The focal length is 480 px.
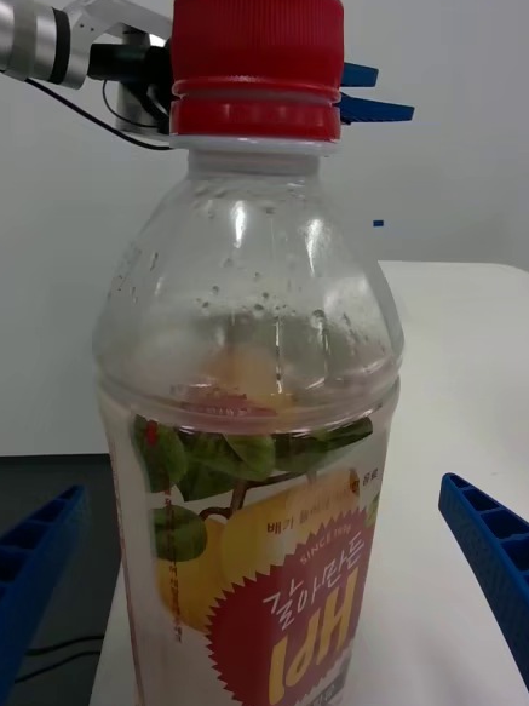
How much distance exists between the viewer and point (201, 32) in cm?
7.7

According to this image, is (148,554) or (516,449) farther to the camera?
(516,449)

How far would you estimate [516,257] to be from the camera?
1448 millimetres

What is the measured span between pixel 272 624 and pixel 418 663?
0.411 feet

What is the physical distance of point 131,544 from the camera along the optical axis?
0.103 metres

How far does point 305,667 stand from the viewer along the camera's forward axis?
11.0 cm

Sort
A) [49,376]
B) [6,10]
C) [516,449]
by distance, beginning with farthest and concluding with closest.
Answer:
[49,376] → [6,10] → [516,449]

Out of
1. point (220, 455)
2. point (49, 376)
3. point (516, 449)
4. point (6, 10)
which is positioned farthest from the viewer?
point (49, 376)

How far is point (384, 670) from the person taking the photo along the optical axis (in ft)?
0.594

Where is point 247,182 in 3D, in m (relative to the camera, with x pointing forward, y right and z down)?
(0.080, -0.003, -0.029)

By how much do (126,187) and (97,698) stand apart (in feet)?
4.084

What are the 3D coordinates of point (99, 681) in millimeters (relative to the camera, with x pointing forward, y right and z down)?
(172, -61, 122)

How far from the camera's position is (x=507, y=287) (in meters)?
0.735

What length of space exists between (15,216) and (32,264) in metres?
0.132

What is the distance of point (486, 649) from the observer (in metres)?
0.190

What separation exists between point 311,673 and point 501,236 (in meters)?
1.535

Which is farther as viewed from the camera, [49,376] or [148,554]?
[49,376]

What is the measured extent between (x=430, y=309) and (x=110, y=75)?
1.499 feet

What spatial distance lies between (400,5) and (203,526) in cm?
140.6

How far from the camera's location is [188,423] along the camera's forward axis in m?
0.081

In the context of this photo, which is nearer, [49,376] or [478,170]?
[478,170]

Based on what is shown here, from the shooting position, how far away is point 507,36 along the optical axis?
1191 millimetres

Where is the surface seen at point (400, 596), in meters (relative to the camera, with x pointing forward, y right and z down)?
(0.213, 0.061, 0.110)
